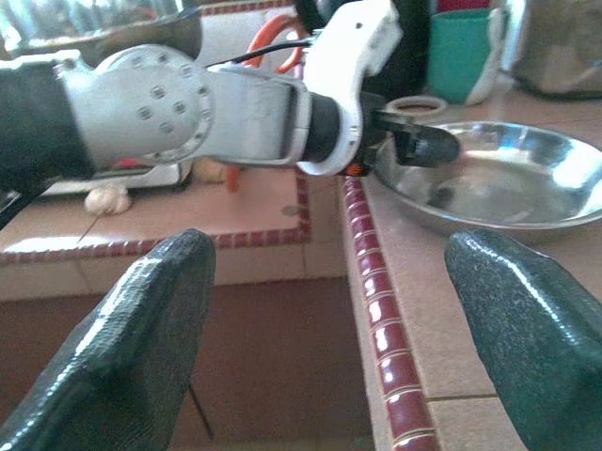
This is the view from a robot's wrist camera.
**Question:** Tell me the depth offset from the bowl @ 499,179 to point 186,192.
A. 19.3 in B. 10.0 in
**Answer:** B

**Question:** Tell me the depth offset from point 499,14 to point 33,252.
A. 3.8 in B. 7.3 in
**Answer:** A

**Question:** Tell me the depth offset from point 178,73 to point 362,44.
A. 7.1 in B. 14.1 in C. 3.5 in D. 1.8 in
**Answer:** D

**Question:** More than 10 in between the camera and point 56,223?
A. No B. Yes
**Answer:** B

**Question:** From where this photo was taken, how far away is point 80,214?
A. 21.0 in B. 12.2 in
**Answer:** A

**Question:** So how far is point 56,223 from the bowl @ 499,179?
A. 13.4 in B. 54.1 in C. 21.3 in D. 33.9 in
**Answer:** C

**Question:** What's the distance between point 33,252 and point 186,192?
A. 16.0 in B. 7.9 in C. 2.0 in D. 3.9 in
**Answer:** B

